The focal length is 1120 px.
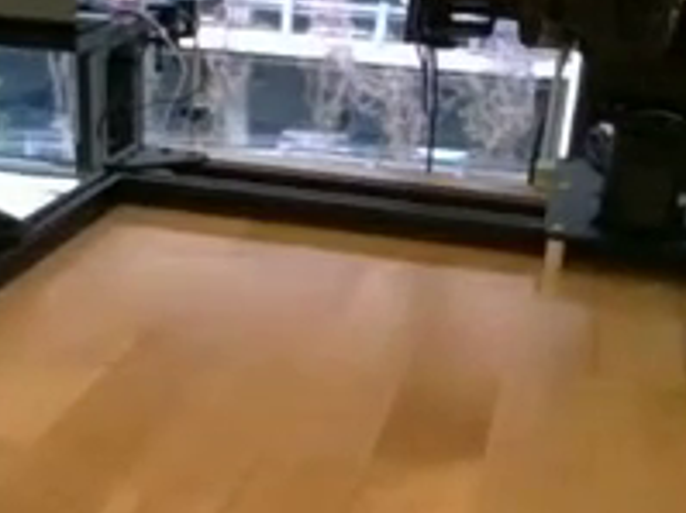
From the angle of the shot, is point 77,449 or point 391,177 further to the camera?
point 391,177

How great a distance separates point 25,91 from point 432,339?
3.363 meters

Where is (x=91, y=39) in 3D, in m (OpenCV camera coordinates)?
(-0.471, -0.398, 2.131)

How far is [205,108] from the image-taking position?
3.266 metres

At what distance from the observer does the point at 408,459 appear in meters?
0.490

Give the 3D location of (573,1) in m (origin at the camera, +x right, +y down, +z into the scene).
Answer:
(0.109, -0.119, 0.552)

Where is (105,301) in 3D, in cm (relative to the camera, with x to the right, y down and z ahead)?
(-13.8, 2.7, 64.3)

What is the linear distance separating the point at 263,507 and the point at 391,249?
35.2 cm

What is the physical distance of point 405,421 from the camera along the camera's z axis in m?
0.523

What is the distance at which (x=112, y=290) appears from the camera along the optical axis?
0.663m

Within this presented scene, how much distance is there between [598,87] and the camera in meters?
0.737

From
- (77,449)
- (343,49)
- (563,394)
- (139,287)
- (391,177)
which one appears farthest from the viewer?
(343,49)

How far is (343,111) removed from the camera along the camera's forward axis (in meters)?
3.257

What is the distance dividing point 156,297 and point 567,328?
0.239 meters

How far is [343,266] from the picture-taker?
0.733 meters

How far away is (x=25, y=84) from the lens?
3.740 metres

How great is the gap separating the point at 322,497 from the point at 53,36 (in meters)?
1.769

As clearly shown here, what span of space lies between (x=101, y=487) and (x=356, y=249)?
1.148ft

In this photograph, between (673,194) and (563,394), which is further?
(673,194)

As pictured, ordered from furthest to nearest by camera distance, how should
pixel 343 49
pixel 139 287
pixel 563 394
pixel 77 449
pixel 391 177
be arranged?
pixel 343 49 → pixel 391 177 → pixel 139 287 → pixel 563 394 → pixel 77 449

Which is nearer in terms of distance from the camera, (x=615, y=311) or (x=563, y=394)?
(x=563, y=394)

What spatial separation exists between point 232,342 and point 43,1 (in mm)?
1627

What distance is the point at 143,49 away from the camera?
7.649ft
